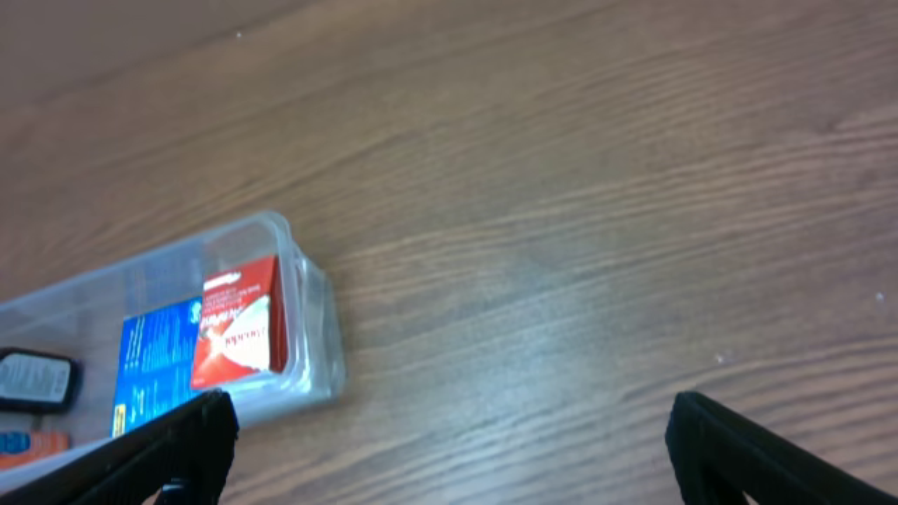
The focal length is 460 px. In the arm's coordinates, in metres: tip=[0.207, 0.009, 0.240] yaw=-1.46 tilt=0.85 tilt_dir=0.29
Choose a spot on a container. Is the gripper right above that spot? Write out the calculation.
Container: at (63, 320)
Where the gripper would land: (517, 436)
Error right in the image ≈ -0.370 m
Error up in the image ≈ 0.087 m
Image right, in the arm's axes = (cos(yaw), sin(yaw)) = (cos(-1.46), sin(-1.46)) = (0.111, -0.994)
Image up, in the arm's axes = (-sin(yaw), cos(yaw)) = (0.994, 0.111)
Move = error right · image right + error up · image up = -0.370 · (0.111, -0.994) + 0.087 · (0.994, 0.111) = (0.045, 0.377) m
Target = tip + move = (0.207, 0.009) + (0.045, 0.377) = (0.252, 0.386) m
Distance to move = √(0.045² + 0.377²) = 0.380 m
Lined up (within 0.02 m)? 0.380 ≥ 0.02, so no
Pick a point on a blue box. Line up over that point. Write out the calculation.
Blue box: at (160, 331)
Where the gripper would land: (517, 436)
Error right in the image ≈ -0.296 m
Error up in the image ≈ 0.080 m
Image right, in the arm's axes = (cos(yaw), sin(yaw)) = (cos(-1.46), sin(-1.46)) = (0.111, -0.994)
Image up, in the arm's axes = (-sin(yaw), cos(yaw)) = (0.994, 0.111)
Move = error right · image right + error up · image up = -0.296 · (0.111, -0.994) + 0.080 · (0.994, 0.111) = (0.047, 0.303) m
Target = tip + move = (0.207, 0.009) + (0.047, 0.303) = (0.254, 0.312) m
Distance to move = √(0.047² + 0.303²) = 0.307 m
Lined up before moving (within 0.02 m)? 0.307 ≥ 0.02, so no
